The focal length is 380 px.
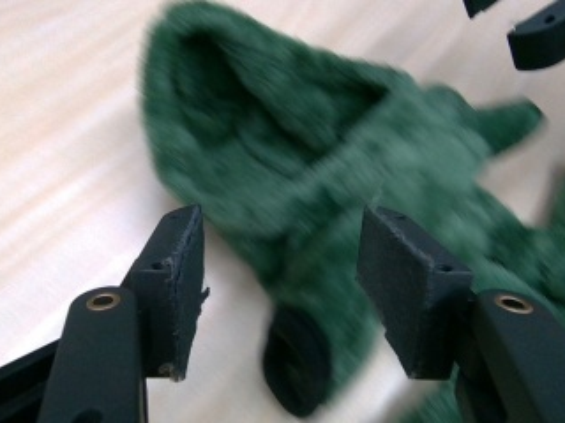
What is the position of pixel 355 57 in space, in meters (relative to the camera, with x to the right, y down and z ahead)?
(0.050, -0.106, 0.268)

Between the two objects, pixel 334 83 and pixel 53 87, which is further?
pixel 53 87

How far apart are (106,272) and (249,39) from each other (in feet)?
0.414

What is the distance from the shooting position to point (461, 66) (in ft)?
0.909

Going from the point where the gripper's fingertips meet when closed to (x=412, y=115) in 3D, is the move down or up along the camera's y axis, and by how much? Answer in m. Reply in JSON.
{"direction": "up", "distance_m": 0.050}

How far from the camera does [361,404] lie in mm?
162

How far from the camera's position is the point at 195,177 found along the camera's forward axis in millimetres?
174

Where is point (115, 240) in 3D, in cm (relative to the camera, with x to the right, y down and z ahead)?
(-8.2, 1.4, 18.1)

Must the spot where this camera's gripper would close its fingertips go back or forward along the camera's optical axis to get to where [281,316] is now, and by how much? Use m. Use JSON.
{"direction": "forward", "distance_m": 0.030}

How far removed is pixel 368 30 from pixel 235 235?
7.99 inches

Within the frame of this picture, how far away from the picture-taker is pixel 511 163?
0.239m

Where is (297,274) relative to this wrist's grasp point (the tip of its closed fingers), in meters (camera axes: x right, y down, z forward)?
(0.006, 0.017, 0.038)

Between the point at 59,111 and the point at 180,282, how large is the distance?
0.630ft

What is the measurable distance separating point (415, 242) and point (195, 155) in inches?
4.73

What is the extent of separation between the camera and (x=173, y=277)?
0.237 feet

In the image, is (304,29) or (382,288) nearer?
(382,288)

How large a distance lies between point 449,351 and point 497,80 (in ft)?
0.841

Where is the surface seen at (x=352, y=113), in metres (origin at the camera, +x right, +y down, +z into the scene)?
(0.034, -0.048, 0.193)

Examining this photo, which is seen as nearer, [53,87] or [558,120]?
[53,87]

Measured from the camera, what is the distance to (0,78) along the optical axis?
0.222 meters

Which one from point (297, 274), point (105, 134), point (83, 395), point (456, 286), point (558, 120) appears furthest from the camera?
point (558, 120)

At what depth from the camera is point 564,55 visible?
158mm

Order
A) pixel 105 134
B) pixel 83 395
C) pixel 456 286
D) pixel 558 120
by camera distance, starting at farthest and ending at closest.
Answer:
1. pixel 558 120
2. pixel 105 134
3. pixel 456 286
4. pixel 83 395

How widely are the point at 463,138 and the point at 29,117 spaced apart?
230 mm

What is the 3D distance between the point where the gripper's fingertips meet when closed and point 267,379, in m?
0.073

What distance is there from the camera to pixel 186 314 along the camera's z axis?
0.081m

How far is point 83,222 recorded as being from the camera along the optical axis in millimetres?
183
